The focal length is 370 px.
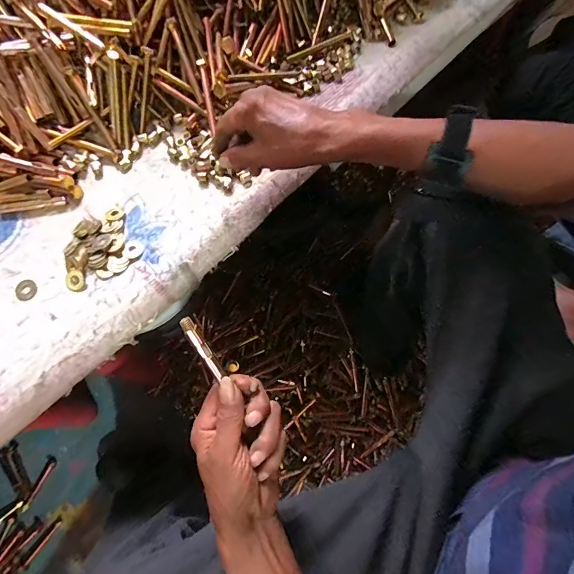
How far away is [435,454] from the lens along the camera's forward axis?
39.8 cm

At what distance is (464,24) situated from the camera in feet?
1.74

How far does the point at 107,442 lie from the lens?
0.88 meters

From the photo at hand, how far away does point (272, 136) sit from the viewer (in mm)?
340

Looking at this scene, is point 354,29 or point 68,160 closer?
point 68,160

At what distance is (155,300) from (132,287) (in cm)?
3.2

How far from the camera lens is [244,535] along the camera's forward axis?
0.30m

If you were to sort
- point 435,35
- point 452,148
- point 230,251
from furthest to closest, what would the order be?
1. point 435,35
2. point 230,251
3. point 452,148

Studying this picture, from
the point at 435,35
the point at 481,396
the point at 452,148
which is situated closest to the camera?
the point at 452,148

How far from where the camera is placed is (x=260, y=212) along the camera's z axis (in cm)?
46.7

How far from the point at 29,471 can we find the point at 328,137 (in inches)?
38.24

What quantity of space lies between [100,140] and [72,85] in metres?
0.07

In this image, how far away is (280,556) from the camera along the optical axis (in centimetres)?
32.0

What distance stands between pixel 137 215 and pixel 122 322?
0.449 ft

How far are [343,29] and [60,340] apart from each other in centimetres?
56.7

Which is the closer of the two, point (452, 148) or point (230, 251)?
point (452, 148)

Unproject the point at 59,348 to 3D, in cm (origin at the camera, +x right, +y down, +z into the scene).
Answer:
(-25.7, 6.9, 41.4)

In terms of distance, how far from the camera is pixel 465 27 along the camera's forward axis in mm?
530

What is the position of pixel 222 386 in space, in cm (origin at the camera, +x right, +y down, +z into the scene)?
(-5.5, 8.5, 31.4)

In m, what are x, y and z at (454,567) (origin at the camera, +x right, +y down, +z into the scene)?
(0.160, 0.268, 0.352)

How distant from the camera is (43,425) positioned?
84.9 cm

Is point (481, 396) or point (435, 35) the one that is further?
point (435, 35)

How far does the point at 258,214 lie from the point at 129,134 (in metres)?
0.21
